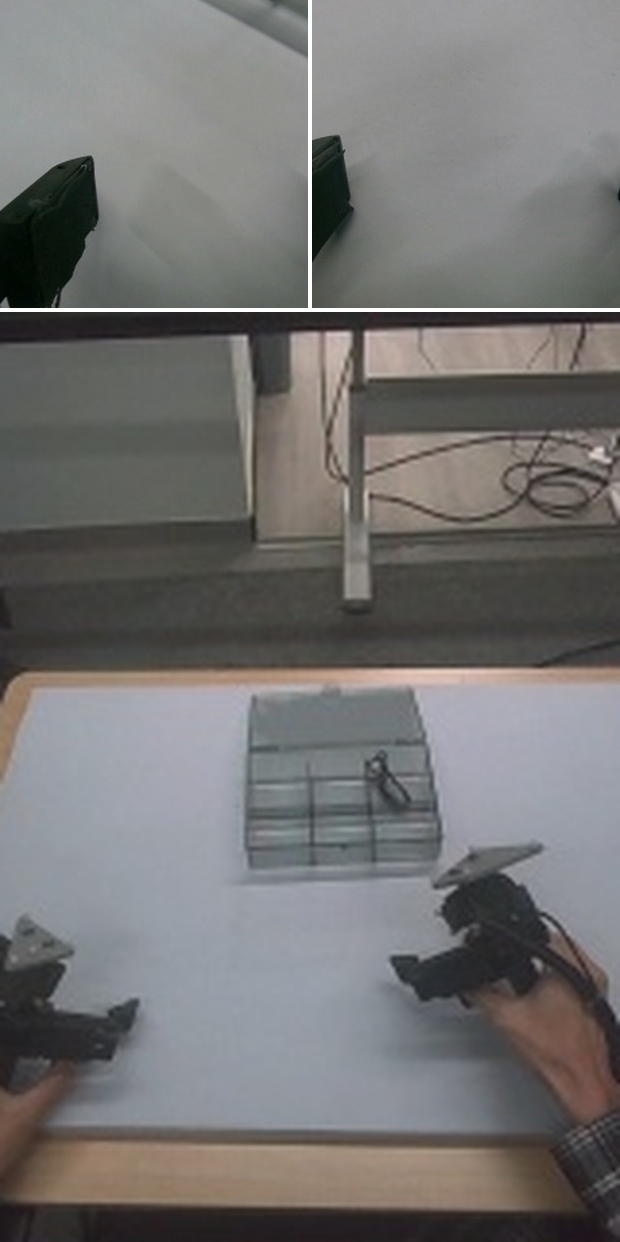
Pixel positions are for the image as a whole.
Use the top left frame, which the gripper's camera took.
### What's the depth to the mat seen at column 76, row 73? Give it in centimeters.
around 15.1 centimeters

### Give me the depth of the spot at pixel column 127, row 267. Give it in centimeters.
around 11.1 centimeters

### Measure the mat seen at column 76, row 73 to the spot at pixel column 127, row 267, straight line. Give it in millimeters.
around 95 millimeters

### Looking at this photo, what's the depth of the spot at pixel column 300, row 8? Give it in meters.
around 0.137 meters

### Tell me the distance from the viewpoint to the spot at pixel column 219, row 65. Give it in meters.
around 0.136 meters

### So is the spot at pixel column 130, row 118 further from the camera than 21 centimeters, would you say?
no

